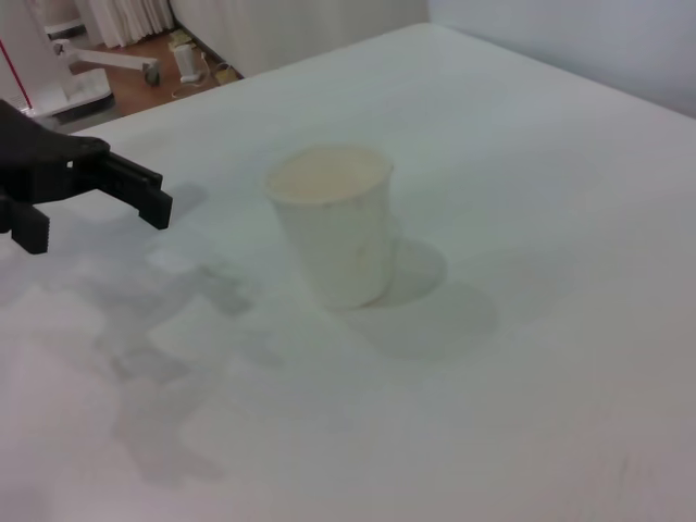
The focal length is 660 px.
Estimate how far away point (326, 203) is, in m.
0.342
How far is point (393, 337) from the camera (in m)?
0.375
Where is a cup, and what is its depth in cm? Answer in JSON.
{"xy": [324, 231], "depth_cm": 35.5}
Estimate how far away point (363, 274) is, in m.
0.384
